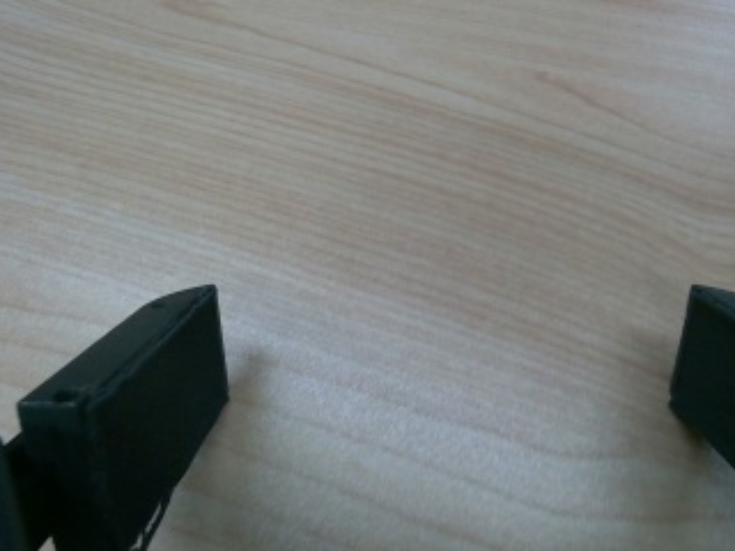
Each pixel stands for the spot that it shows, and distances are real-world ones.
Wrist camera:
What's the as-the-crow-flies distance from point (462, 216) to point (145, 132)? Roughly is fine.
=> 3 inches
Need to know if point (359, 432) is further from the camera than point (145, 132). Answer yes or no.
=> No
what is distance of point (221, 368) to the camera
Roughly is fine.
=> 3 inches
